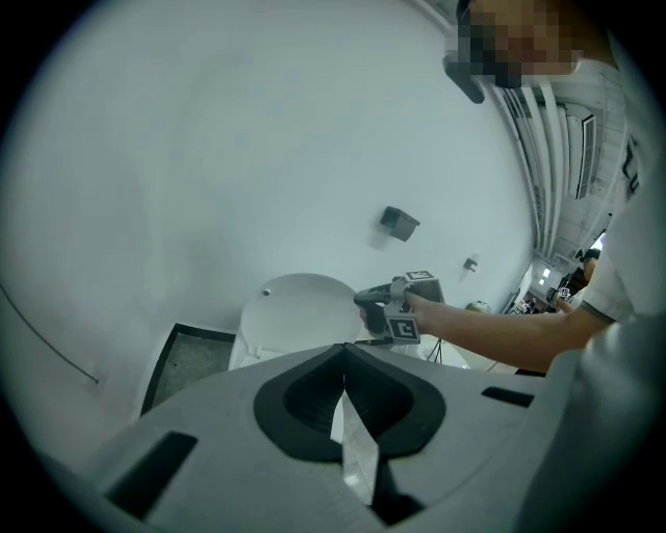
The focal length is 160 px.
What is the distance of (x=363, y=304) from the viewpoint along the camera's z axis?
36.3 centimetres

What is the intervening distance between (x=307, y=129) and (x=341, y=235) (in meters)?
0.51

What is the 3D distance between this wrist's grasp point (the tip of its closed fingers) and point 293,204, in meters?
0.67

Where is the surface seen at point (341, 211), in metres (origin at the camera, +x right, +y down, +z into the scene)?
(0.019, -0.268, 0.731)

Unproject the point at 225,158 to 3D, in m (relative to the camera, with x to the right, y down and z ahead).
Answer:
(-0.448, -0.434, 0.474)

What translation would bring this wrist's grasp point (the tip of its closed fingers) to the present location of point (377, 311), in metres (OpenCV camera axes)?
(0.077, 0.043, 0.221)

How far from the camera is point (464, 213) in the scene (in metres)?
0.99

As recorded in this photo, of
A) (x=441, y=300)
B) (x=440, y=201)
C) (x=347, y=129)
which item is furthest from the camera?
(x=440, y=201)

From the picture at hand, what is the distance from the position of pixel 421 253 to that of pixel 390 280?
296 millimetres

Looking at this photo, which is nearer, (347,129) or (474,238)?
(347,129)

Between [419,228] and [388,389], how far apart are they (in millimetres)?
1037

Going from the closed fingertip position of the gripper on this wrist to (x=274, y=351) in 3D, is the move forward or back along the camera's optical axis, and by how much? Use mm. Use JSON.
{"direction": "forward", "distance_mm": 410}

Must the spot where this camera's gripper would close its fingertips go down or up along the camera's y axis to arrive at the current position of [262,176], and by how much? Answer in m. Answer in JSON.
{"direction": "up", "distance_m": 0.428}

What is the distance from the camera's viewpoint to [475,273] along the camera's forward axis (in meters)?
1.47

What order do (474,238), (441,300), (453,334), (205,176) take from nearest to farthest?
1. (453,334)
2. (441,300)
3. (205,176)
4. (474,238)

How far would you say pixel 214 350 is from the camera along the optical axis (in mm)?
781

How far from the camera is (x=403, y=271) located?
3.429 feet

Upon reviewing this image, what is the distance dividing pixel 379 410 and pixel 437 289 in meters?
0.29

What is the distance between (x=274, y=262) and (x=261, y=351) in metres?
0.41

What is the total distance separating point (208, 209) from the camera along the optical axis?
541 mm

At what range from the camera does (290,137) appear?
1.696ft

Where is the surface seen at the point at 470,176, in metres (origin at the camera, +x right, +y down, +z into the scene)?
(0.971, -0.668, 0.852)

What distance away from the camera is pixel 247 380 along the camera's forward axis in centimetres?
6.1

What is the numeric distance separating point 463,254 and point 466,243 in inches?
4.41

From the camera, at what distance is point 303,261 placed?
0.79 meters

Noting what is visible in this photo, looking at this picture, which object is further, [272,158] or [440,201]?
[440,201]

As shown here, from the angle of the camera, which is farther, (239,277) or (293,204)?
(239,277)
